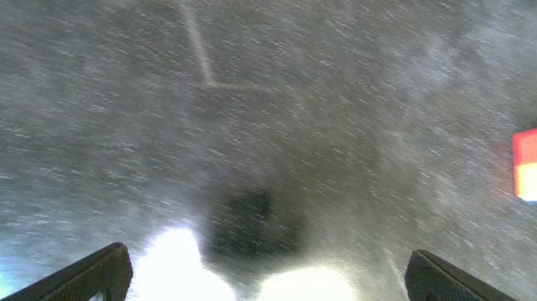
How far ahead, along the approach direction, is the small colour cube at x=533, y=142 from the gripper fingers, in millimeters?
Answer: 125 millimeters
